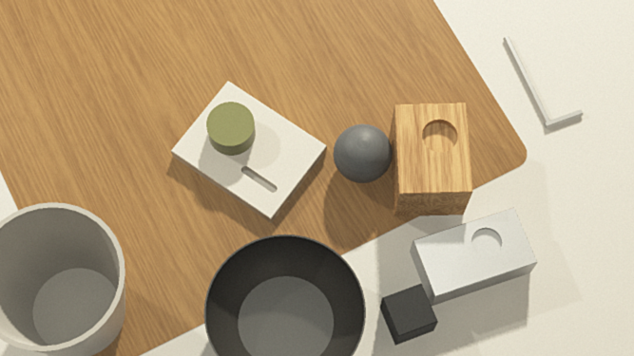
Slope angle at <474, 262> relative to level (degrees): 0
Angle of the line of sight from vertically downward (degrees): 21
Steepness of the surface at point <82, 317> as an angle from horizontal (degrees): 0
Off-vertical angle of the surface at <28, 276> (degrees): 9
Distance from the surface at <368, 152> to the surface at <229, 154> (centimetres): 10
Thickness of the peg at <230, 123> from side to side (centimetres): 3
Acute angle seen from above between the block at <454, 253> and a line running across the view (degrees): 19
